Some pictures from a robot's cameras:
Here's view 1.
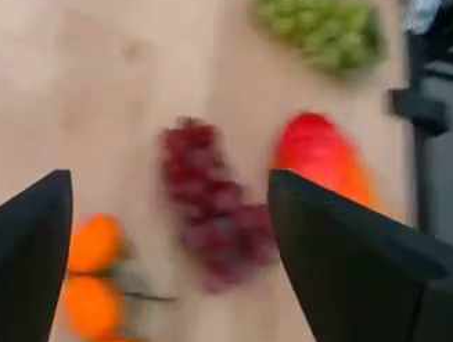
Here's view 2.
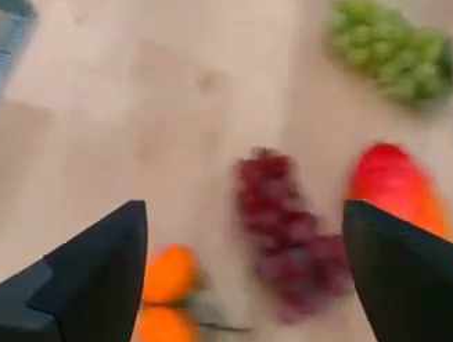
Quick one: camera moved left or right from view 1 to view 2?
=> Left.
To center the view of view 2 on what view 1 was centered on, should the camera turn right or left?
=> Right.
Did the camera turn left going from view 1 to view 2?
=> Yes.
